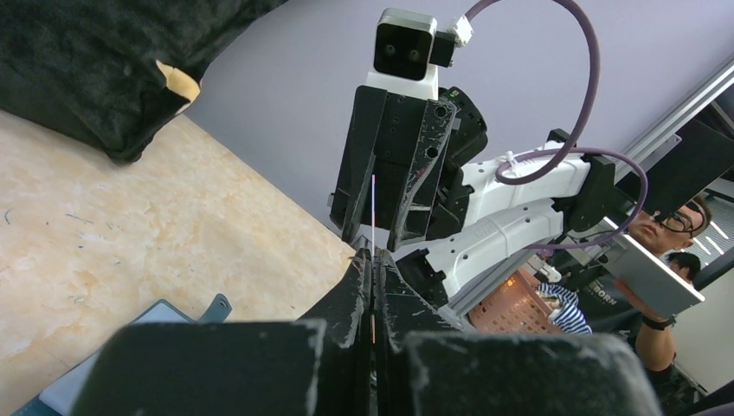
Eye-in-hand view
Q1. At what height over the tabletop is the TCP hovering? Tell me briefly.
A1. I'd estimate 252 mm.

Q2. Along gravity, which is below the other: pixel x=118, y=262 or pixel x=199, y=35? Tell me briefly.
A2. Pixel x=118, y=262 is lower.

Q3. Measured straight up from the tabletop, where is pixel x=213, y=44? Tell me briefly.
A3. It's 172 mm up.

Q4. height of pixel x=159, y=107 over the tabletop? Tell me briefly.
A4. It's 90 mm up.

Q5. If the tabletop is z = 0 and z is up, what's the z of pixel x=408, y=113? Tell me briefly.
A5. It's 297 mm up.

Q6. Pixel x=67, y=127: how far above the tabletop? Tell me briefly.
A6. Its height is 18 mm.

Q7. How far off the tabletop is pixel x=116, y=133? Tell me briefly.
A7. It's 43 mm up.

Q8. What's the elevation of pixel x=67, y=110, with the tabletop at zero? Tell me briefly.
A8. It's 43 mm up.

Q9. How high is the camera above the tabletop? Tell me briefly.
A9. It's 307 mm up.

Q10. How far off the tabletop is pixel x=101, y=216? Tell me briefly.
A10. It's 0 mm up.

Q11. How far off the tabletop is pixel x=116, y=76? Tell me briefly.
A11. It's 103 mm up.

